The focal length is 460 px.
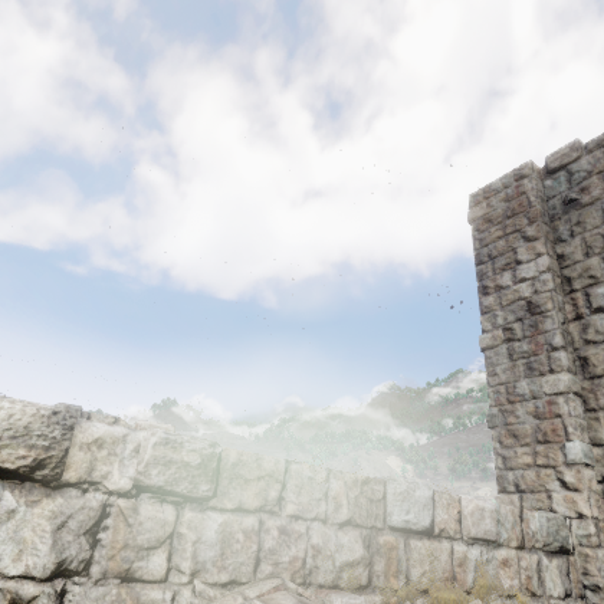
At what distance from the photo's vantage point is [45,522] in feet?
8.54

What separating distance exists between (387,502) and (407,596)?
2.59 ft

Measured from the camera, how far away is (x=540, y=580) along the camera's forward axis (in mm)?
5168

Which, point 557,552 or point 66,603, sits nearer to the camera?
point 66,603

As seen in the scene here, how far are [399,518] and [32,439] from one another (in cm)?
313

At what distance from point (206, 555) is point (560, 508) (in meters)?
5.29

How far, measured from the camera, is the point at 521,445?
271 inches

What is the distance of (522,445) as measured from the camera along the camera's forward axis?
687cm

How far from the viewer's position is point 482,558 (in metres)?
4.71

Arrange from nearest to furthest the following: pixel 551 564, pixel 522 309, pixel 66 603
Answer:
1. pixel 66 603
2. pixel 551 564
3. pixel 522 309

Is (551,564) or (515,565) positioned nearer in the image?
(515,565)

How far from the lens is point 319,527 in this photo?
12.1ft

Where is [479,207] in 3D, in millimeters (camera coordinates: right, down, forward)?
(3426, -1782, 9091)

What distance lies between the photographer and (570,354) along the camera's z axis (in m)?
6.97

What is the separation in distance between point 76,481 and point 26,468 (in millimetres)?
306

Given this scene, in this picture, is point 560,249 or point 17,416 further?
point 560,249

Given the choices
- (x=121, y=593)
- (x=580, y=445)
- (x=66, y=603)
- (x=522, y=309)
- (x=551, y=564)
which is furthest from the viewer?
(x=522, y=309)

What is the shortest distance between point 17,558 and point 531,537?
5341 millimetres

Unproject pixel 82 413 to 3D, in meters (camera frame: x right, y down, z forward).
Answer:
(-3.24, 1.67, 6.64)

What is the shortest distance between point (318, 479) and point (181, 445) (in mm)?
1274

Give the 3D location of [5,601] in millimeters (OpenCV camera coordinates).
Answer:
(-1610, 1630, 2374)

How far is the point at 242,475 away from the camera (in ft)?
11.2

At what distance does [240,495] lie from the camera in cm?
337
